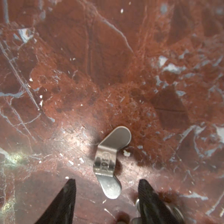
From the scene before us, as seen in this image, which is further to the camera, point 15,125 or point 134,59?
point 15,125

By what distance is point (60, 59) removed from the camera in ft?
0.33

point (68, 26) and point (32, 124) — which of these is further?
point (32, 124)

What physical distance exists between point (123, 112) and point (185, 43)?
0.201ft

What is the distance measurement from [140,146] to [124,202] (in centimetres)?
5.6

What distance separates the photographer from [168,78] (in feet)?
0.30

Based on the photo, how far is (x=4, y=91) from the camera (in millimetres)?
111

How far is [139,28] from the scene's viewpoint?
8.8 cm

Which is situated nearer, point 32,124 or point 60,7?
point 60,7

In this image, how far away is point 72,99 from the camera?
10.5cm

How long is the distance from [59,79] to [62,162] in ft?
0.24

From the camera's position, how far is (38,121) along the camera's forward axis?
11.3 cm

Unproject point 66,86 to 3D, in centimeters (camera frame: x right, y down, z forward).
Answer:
(-3.8, -2.0, 10.3)

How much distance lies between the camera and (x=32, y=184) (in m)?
0.13

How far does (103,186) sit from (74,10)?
12.7cm

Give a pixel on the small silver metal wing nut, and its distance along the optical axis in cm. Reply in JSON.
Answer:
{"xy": [106, 161], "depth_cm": 9.5}

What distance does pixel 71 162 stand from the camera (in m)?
0.12

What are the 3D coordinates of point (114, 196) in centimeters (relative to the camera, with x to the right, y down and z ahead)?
(0.1, 6.4, 10.2)
